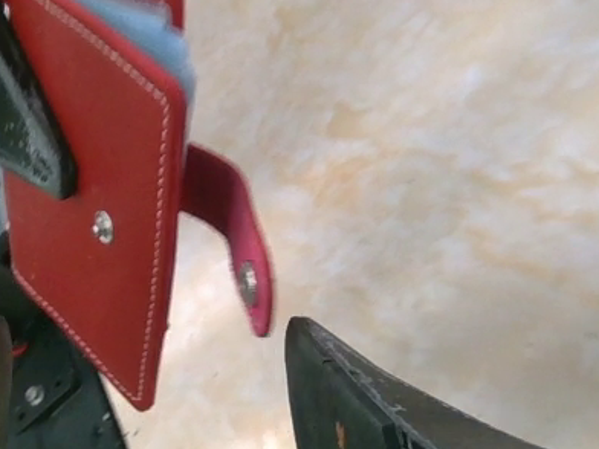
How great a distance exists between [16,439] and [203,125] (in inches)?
10.97

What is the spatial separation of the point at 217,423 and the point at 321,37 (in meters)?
0.285

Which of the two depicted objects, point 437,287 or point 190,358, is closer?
point 437,287

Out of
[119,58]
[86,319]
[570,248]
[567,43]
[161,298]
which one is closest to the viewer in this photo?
[119,58]

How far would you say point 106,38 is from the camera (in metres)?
0.138

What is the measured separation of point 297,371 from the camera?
13.8cm

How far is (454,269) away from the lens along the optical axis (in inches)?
14.64

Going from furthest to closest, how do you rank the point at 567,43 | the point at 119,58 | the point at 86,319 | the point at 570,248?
the point at 567,43 → the point at 570,248 → the point at 86,319 → the point at 119,58

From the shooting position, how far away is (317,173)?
17.55 inches

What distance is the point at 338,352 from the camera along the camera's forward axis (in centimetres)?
12.1

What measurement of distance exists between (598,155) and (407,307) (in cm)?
12.1

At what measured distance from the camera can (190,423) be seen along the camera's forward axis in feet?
1.326

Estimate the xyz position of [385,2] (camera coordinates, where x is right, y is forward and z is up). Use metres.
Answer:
(0.057, 0.485, 0.155)

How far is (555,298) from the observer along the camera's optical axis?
1.123 feet

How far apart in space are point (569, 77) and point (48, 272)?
1.018 feet

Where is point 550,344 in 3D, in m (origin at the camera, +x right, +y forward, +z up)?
(0.114, 0.333, -0.056)

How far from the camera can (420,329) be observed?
0.365 meters

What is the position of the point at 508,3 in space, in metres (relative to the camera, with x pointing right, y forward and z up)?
(0.123, 0.434, 0.134)

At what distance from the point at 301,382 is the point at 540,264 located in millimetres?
248

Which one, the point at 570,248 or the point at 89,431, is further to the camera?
the point at 89,431

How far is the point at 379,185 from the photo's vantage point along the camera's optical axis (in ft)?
1.373

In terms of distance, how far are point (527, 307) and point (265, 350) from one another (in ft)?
0.479
